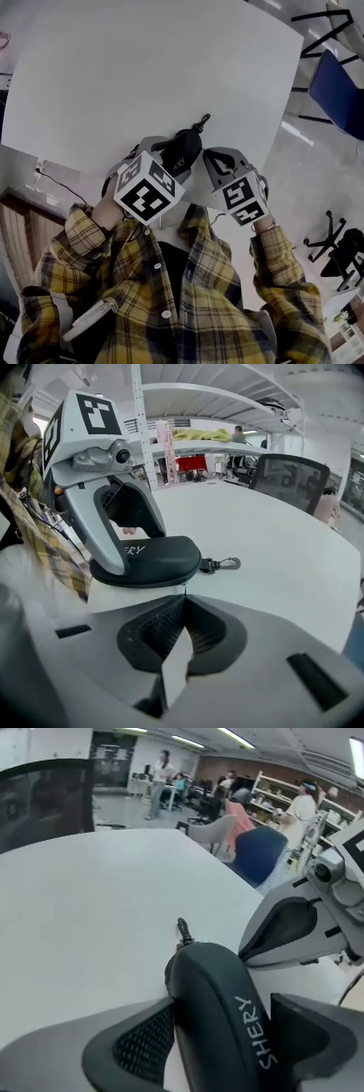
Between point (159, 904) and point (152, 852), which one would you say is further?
point (152, 852)

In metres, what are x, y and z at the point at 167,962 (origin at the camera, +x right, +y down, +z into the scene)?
(-0.017, 0.055, 0.161)

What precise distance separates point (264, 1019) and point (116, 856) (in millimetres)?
345

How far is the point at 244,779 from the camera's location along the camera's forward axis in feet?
12.10

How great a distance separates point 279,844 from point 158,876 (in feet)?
3.26

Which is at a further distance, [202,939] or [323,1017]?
[202,939]

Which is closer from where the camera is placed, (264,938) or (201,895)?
(264,938)

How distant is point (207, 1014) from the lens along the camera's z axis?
9.2 centimetres

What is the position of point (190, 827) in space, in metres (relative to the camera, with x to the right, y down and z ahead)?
(0.047, -0.649, 1.146)

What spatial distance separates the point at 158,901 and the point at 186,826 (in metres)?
1.14

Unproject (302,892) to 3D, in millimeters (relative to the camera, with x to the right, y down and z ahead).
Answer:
(119, -20, 124)

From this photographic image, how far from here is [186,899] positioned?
0.24 m

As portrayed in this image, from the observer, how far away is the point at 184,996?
10.7 cm

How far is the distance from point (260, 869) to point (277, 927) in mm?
1014

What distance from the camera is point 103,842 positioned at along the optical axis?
0.34 m

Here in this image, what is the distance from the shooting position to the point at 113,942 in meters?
0.17

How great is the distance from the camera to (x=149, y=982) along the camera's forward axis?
14.2 cm

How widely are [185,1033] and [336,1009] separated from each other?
10.3 cm

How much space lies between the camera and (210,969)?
10.6cm

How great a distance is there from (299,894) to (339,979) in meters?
0.21

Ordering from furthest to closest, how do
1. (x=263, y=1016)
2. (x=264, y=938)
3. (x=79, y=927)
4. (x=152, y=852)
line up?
(x=152, y=852) → (x=79, y=927) → (x=264, y=938) → (x=263, y=1016)

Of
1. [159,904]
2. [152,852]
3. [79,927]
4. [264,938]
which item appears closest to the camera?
[264,938]

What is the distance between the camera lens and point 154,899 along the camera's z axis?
23.2 cm
